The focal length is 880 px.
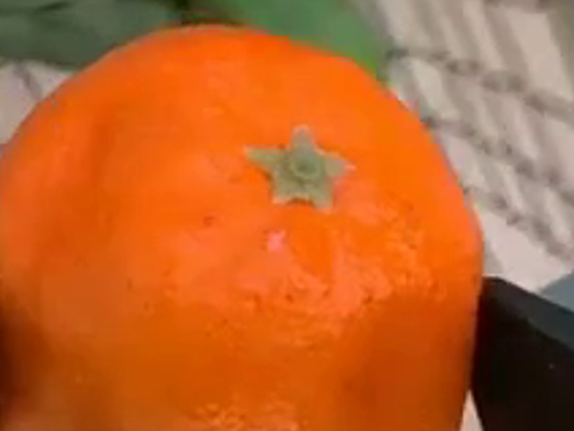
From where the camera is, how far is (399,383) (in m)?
0.099

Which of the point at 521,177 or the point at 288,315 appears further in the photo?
the point at 521,177

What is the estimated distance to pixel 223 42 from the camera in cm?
10.6

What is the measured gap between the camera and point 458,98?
321 mm

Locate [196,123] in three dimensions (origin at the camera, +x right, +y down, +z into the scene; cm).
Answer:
(-1.0, -1.0, 9.6)

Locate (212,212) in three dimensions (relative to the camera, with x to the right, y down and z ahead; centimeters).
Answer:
(-0.8, 0.0, 9.2)

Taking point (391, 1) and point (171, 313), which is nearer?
point (171, 313)

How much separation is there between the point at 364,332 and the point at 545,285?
0.270 m

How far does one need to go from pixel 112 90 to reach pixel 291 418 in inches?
1.64

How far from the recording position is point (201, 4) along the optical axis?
28.3 centimetres

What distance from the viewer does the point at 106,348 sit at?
92 millimetres

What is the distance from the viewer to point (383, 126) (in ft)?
0.342

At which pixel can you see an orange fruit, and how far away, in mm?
[228,277], 91 mm

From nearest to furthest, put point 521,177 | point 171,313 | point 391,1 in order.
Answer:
1. point 171,313
2. point 391,1
3. point 521,177

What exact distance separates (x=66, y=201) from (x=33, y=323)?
1.4 cm

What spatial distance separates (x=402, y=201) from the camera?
0.100m

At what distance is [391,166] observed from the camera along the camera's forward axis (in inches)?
4.00
